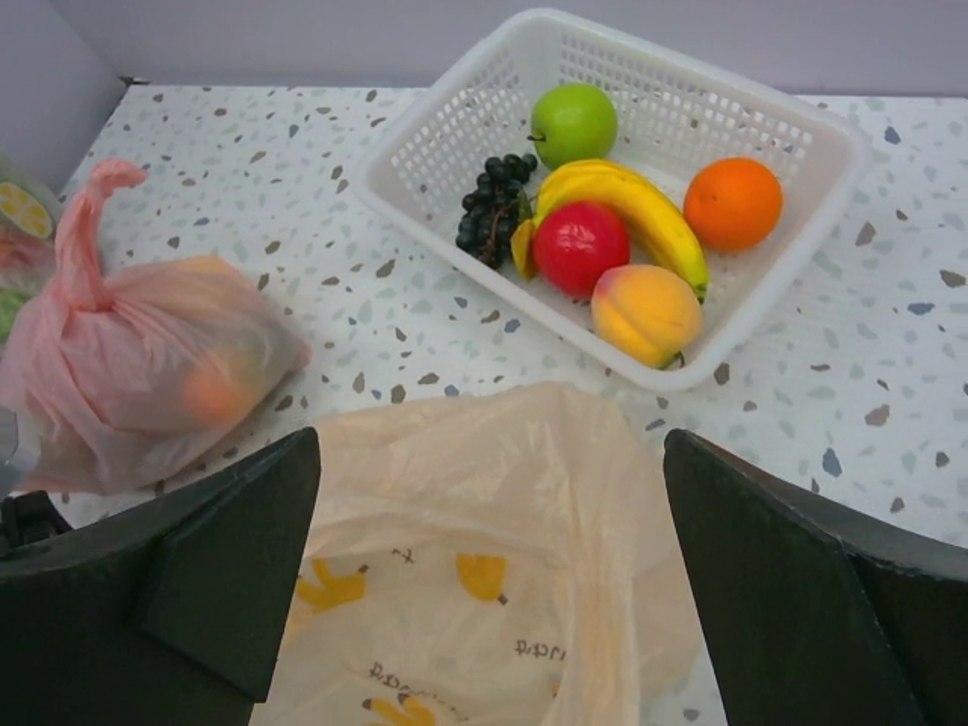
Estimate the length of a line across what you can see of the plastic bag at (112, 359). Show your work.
Actual size ≈ 17.3 cm
Opposite edges: (44, 289), (203, 453)
Size in pixels = √((203 − 44)² + (453 − 289)²) = 228 px
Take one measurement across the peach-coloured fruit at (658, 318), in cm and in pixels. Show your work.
Actual size ≈ 8.2 cm
Opposite edges: (599, 283), (694, 340)
Size in pixels = √((694 − 599)² + (340 − 283)²) = 111 px
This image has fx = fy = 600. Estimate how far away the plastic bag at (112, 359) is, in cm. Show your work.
Depth = focal length × actual size ÷ size in pixels = 600 × 17.3 ÷ 228 = 45.5 cm
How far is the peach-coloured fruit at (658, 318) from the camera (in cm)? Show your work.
Depth = focal length × actual size ÷ size in pixels = 600 × 8.2 ÷ 111 = 44.3 cm
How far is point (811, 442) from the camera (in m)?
0.45
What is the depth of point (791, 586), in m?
0.09
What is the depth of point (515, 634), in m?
0.40
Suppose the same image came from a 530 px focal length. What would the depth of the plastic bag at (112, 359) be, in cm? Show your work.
Depth = focal length × actual size ÷ size in pixels = 530 × 17.3 ÷ 228 = 40.2 cm
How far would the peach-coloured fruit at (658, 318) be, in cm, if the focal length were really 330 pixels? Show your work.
Depth = focal length × actual size ÷ size in pixels = 330 × 8.2 ÷ 111 = 24.4 cm
